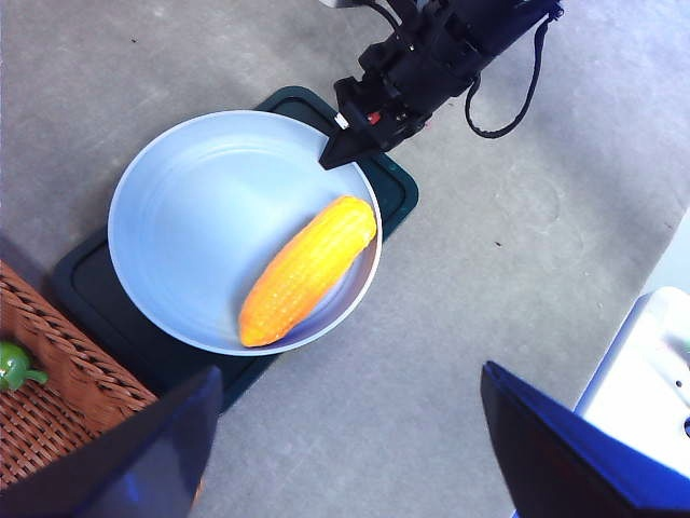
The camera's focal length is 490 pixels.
how far to the corn from the fingertips
(Unit: centimeters)
23.5 cm.
How far does the hand have to reach forward to get level with the brown wicker basket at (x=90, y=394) (centimeters)?
15.1 cm.
Please say distance from gripper finger tip until the black tray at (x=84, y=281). (Unit: centimeters)
31.0 cm.
Where does the brown wicker basket sit, left or right, with respect to the gripper?
Left.
wrist view, fingers at the brown wicker basket, up or down?
Down.
Forward distance along the tool axis, fingertips to the light-blue plate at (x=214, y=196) (centimeters)?
28.5 cm.
Is the light-blue plate on the gripper's right or left side?
Left.
